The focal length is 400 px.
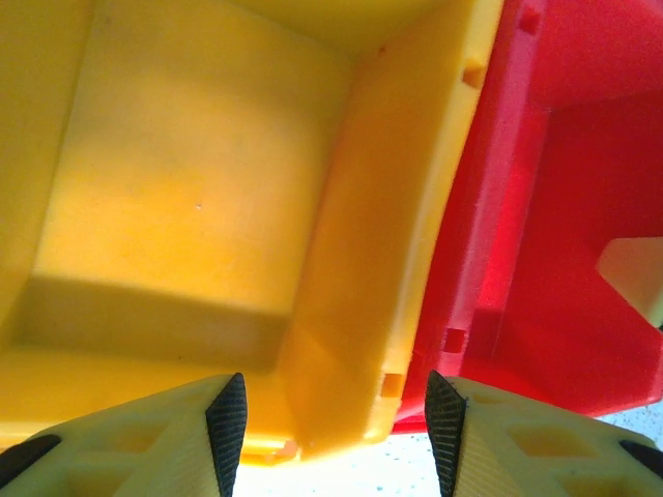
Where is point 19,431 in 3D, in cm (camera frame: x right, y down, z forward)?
(-8.6, 5.0, 11.0)

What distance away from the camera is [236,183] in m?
0.162

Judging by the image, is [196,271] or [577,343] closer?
[196,271]

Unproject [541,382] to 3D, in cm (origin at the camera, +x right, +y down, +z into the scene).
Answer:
(10.6, 6.8, 20.2)

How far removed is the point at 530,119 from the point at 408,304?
0.152 metres

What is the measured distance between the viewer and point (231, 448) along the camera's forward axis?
83mm

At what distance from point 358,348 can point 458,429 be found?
5.6 centimetres

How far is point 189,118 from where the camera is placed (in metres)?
0.153

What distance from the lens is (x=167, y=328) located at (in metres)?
0.159

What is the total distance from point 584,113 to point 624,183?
0.143 ft

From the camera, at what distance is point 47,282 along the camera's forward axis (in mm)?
143

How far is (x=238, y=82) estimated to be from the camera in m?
0.157

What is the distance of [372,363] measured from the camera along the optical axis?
11.8cm

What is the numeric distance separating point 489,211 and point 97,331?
0.144 metres

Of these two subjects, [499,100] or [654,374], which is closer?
[499,100]

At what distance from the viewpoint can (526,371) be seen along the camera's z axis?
0.209m

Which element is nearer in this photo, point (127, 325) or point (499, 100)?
point (499, 100)

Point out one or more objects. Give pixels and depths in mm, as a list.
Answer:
- yellow bin (186, 186): 155 mm
- red bin (580, 186): 191 mm
